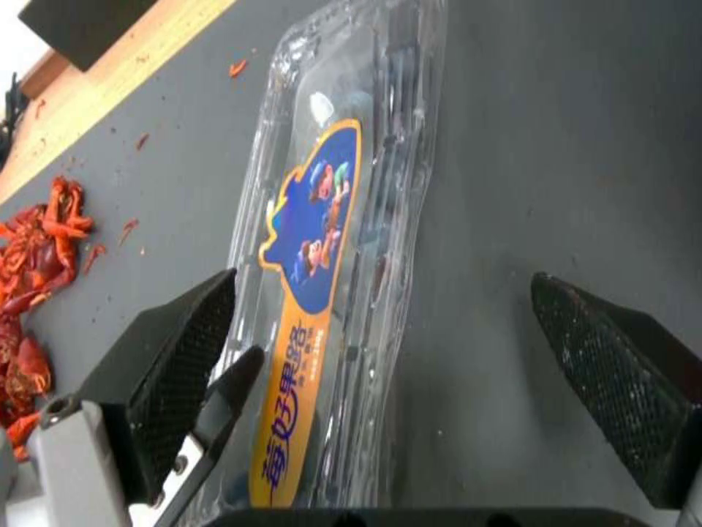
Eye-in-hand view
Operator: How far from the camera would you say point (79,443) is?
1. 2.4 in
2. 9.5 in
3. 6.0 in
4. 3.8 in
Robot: 1
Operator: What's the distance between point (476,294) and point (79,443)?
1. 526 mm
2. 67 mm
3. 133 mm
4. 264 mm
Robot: 3
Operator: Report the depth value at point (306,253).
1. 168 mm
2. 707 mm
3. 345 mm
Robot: 1
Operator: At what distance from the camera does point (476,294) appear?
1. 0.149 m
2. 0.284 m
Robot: 1
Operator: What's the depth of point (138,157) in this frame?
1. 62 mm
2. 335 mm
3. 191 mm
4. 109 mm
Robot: 2
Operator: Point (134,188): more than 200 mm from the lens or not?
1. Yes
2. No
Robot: 1
